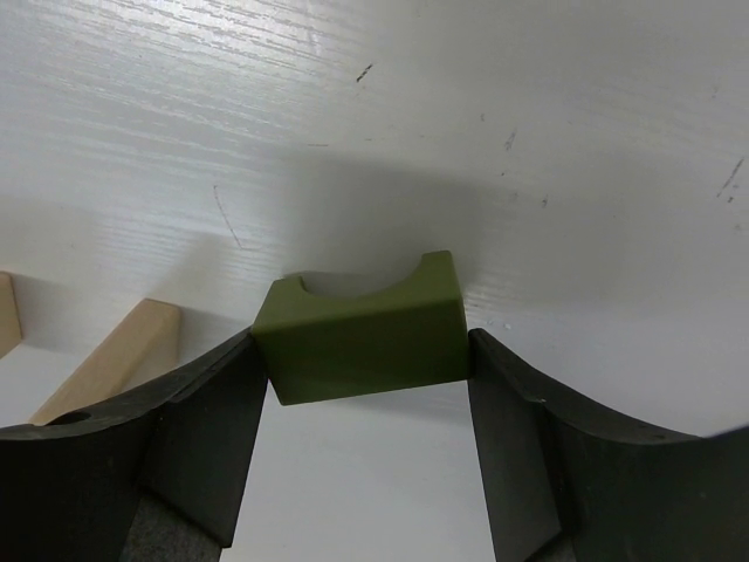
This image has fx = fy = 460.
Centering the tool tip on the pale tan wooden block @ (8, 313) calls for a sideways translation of 127 millimetres to the left.
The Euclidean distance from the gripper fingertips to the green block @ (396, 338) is 20 millimetres.
